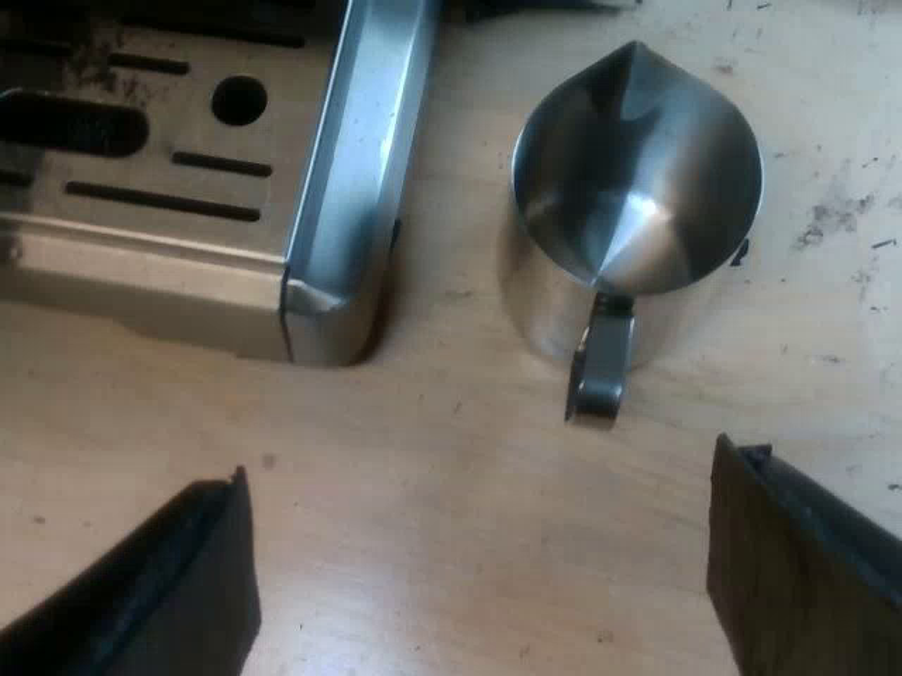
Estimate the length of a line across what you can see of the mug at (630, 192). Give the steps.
Actual span ≈ 11.0 cm
Opposite edges: (535, 347), (701, 80)
Span in the image = √((701 - 535)² + (347 - 80)²) = 314 px
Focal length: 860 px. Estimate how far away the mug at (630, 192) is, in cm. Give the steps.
Depth = focal length · actual span / span in the image = 860 · 11.0 / 314 = 30.1 cm
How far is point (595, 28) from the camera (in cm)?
36.8
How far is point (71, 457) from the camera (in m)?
0.324
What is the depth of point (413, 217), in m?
0.347
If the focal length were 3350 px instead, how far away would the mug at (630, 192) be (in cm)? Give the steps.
Depth = focal length · actual span / span in the image = 3350 · 11.0 / 314 = 117.4 cm
